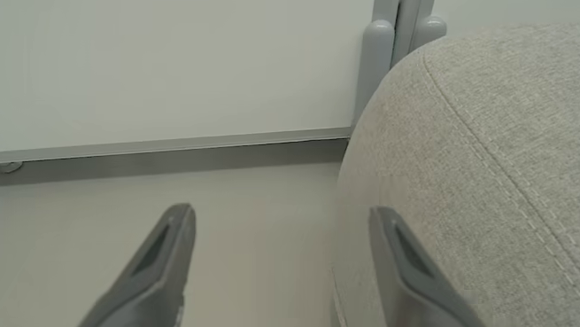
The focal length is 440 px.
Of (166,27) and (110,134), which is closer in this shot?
(166,27)

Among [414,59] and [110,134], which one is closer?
[414,59]

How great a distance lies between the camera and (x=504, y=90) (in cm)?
23.0

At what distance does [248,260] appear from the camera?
55.1cm

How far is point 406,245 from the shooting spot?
9.5 cm

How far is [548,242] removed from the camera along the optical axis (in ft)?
0.551

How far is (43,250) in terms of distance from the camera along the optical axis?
55.8 centimetres

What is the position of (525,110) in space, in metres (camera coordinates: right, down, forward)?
(0.112, -0.025, 0.214)

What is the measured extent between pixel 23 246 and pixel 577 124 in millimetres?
623

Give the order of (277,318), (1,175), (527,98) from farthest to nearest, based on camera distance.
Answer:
(1,175)
(277,318)
(527,98)

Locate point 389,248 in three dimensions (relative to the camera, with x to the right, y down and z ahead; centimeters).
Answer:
(2.1, 1.8, 9.4)

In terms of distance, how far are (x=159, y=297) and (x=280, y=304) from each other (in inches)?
17.54

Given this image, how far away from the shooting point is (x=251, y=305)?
1.648ft

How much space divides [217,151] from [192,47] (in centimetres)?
21.7

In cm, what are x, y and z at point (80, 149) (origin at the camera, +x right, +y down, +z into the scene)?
(-30.2, -2.0, 61.0)

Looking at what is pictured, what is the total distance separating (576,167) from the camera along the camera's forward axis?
18.2cm

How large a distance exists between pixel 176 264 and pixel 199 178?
0.591 meters

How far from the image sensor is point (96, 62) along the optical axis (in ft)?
1.753

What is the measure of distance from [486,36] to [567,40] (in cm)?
4.5

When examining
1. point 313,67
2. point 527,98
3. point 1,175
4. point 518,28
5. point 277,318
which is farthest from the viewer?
point 1,175

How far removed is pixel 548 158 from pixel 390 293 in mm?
139

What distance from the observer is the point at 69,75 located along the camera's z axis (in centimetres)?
53.9

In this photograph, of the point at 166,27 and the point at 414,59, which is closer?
the point at 414,59
